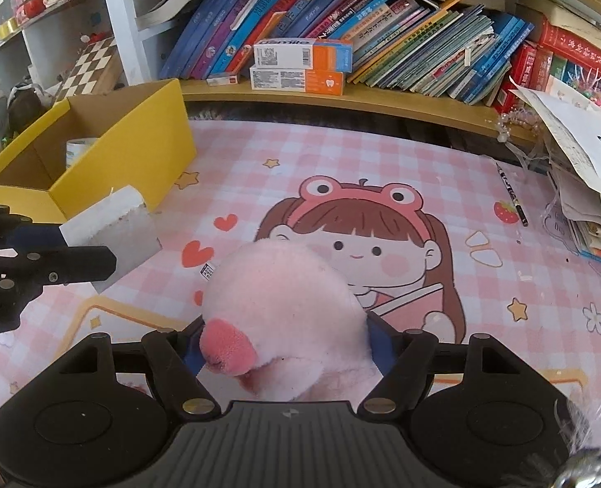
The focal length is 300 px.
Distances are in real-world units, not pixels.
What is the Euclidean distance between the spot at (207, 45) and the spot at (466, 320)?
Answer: It's about 56.9 cm.
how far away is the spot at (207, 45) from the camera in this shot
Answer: Somewhere near 45.3 cm.
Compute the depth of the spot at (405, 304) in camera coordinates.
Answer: Around 25.6 cm.
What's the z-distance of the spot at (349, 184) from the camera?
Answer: Around 35.9 cm.
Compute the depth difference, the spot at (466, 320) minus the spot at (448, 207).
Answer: Just about -9.1 cm.
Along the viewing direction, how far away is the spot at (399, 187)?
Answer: Close to 35.5 cm.
